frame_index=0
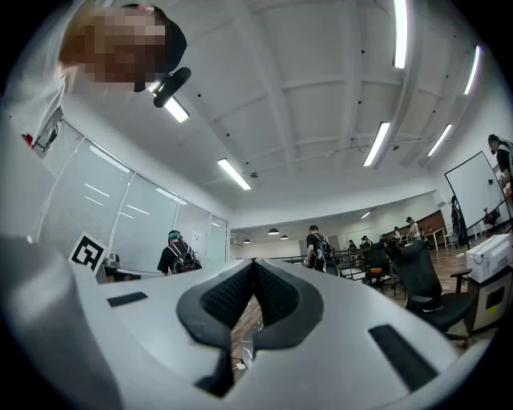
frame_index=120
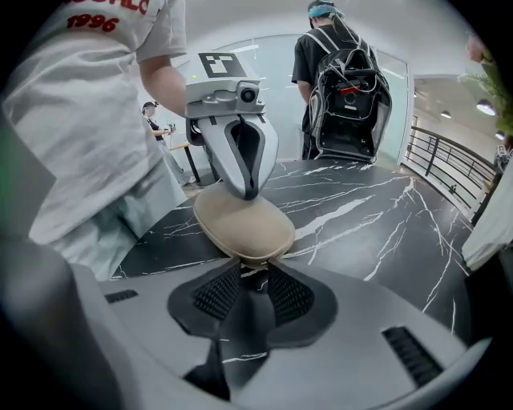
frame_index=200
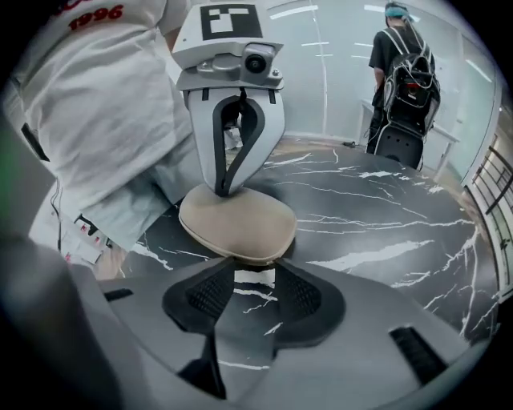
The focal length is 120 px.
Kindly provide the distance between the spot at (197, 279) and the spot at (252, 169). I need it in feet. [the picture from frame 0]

13

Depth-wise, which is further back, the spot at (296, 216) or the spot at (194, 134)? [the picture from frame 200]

spot at (296, 216)

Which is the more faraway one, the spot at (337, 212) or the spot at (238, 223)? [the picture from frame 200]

spot at (337, 212)

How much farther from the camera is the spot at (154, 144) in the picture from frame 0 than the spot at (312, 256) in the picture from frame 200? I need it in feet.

7

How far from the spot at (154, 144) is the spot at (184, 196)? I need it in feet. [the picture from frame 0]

5

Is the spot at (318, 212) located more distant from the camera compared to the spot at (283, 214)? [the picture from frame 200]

yes

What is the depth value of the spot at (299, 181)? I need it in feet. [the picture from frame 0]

13

